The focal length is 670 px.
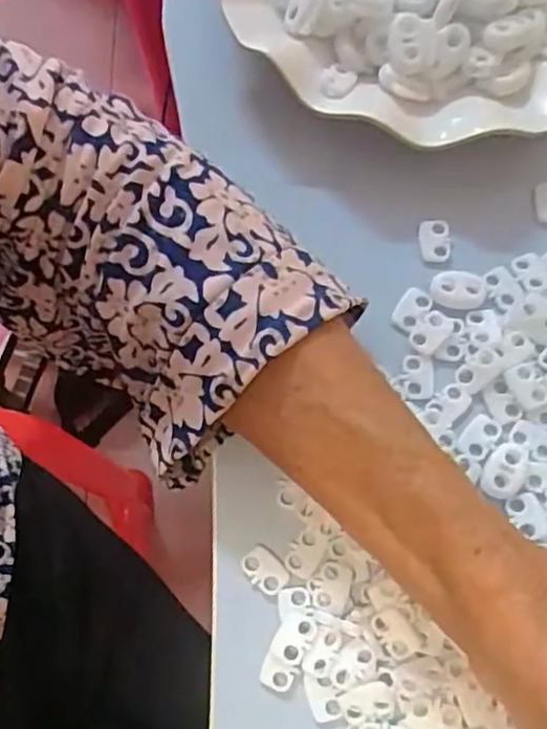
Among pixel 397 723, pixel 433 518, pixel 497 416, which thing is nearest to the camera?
pixel 433 518

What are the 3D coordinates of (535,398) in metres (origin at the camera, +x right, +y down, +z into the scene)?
(0.102, 0.015, 0.271)

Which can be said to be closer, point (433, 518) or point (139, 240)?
point (433, 518)

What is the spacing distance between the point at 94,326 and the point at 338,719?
16.6cm

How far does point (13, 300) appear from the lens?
0.862ft

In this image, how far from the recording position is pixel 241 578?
0.242m

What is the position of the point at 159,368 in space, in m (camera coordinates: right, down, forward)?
(-0.040, 0.002, 0.234)

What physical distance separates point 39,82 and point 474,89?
17.6 centimetres

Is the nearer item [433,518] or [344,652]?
[433,518]

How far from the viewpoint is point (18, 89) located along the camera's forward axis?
226mm

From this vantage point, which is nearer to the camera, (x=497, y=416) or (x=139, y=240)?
(x=139, y=240)

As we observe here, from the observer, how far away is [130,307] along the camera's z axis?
233mm

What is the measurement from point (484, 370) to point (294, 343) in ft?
0.307

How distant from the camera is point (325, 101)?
0.295 m

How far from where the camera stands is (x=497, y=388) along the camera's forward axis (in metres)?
0.272

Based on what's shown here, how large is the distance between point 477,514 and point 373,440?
3.6 centimetres

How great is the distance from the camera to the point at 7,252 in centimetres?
24.8

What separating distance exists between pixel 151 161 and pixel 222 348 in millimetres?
70

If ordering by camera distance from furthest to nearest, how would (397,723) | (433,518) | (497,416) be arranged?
(497,416)
(397,723)
(433,518)

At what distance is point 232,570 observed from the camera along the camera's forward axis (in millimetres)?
243

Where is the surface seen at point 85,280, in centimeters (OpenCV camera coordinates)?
(-6.7, -2.8, 23.9)

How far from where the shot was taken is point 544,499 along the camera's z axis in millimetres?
258

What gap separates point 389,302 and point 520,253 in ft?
0.191
